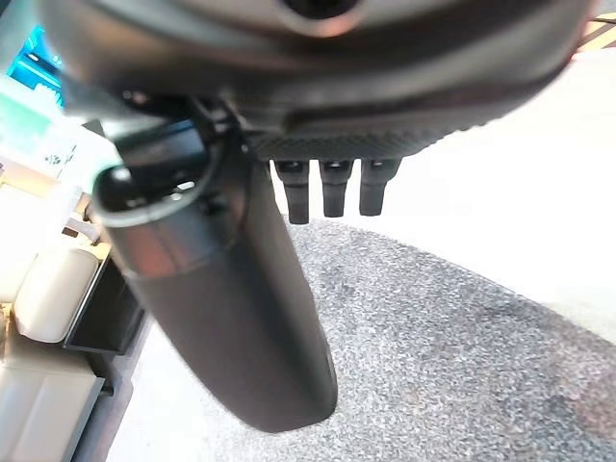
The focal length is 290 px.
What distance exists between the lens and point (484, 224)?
0.401 meters

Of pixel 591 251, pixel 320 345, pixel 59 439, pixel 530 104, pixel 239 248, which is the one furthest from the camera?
pixel 59 439

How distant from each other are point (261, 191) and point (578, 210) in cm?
43.3

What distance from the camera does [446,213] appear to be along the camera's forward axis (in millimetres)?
440

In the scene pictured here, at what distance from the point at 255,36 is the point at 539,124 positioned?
511mm

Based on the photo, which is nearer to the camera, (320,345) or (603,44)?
(320,345)

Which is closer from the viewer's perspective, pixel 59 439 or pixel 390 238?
pixel 390 238

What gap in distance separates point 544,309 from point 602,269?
0.235 ft

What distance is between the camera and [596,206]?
33.4 cm

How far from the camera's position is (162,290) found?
0.062 m

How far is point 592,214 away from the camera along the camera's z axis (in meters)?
0.333

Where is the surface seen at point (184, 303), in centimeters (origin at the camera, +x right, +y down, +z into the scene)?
(-2.7, 1.4, 6.4)

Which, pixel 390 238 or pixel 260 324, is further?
pixel 390 238

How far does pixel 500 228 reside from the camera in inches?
15.26

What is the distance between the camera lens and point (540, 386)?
0.969ft

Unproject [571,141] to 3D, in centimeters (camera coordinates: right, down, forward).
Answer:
(34.1, -12.8, 37.4)

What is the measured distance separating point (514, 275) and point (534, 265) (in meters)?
0.025

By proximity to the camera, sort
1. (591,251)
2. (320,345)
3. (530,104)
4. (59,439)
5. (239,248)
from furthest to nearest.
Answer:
1. (59,439)
2. (530,104)
3. (591,251)
4. (320,345)
5. (239,248)

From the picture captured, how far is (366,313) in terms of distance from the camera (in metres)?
0.455

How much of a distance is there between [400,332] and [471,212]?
0.199 meters

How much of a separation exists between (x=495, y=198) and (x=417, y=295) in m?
0.172

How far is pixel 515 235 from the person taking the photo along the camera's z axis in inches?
14.74

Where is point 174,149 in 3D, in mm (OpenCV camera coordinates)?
(-25, -17, 55)
